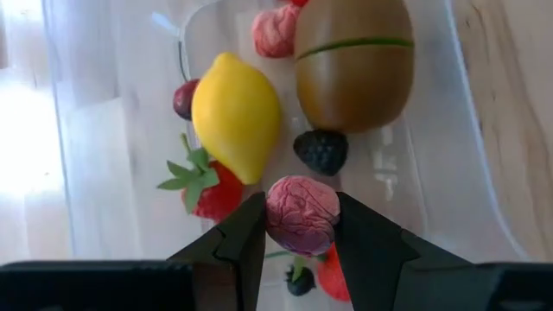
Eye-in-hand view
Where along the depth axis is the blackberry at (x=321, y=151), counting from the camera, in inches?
5.2
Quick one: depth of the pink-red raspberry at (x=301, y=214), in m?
0.090
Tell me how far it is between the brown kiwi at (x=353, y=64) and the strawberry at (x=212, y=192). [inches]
3.8
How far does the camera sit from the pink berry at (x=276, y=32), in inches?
5.3
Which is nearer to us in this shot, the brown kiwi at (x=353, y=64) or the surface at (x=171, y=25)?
brown kiwi at (x=353, y=64)
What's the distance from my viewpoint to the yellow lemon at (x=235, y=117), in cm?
12.7
